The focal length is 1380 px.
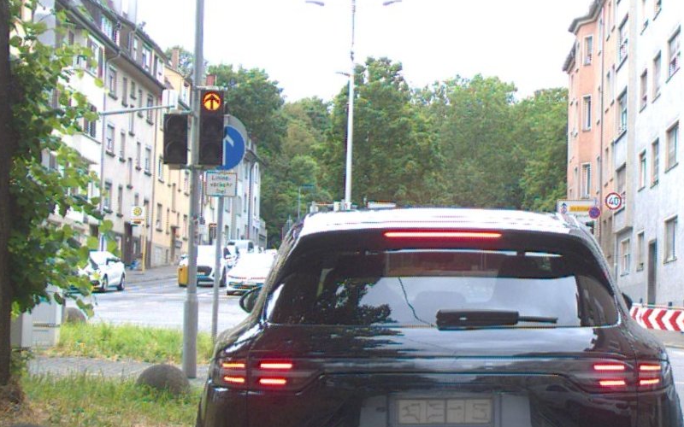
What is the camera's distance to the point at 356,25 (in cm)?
4742

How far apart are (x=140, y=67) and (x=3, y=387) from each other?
6931 centimetres

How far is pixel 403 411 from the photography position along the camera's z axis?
4828mm

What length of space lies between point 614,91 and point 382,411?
5385 centimetres

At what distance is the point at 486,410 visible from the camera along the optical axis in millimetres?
4805

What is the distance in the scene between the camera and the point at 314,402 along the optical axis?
496 cm

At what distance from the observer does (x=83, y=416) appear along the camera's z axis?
10182 mm

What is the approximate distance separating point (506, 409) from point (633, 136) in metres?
46.2

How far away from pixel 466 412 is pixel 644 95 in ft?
148

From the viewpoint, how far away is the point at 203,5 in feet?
51.8

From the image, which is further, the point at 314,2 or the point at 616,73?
the point at 616,73

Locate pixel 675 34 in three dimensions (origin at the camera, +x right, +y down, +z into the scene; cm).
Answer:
(1016, -523, 4156)

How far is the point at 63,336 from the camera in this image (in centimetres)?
1872

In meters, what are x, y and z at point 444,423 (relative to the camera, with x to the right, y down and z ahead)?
(0.36, 0.71, 4.87)

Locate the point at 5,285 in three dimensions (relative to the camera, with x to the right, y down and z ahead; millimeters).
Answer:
(-2400, 498, 10133)

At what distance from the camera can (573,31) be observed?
6696cm

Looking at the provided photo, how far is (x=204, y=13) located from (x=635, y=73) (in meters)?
36.4

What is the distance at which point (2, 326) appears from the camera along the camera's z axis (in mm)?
10135

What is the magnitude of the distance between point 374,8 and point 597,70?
61.7ft
